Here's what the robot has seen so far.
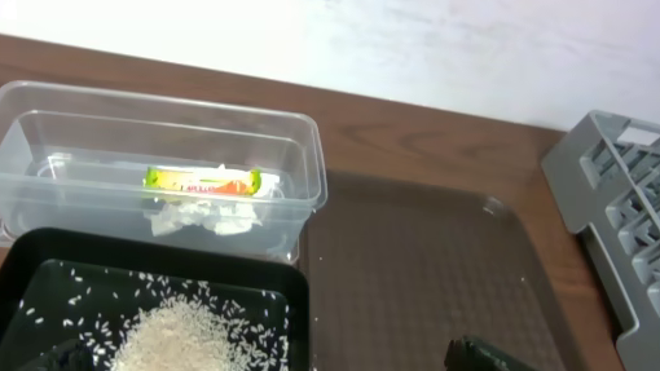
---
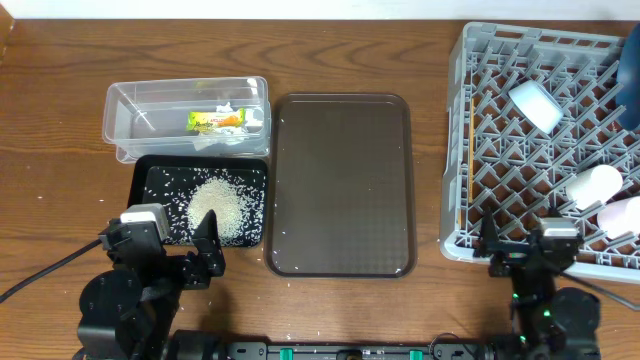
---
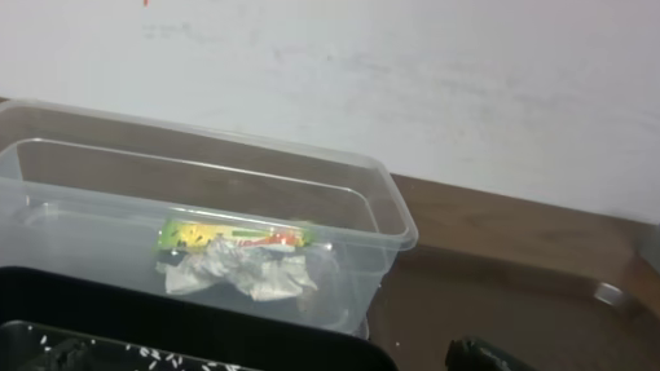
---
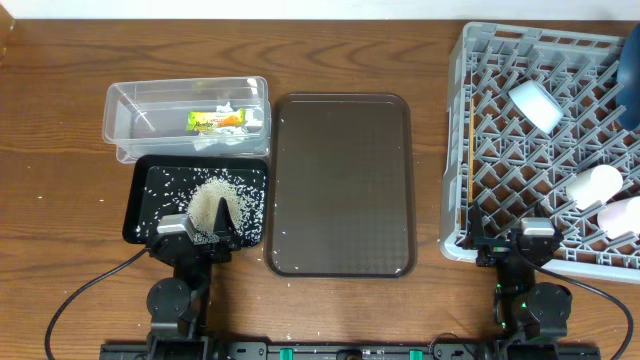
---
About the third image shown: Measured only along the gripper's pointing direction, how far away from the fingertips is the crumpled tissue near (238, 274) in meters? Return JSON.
{"estimate_m": 0.170}
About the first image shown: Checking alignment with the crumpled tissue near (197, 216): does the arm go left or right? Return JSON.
{"estimate": "left"}
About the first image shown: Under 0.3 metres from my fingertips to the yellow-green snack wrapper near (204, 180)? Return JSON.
{"estimate": false}
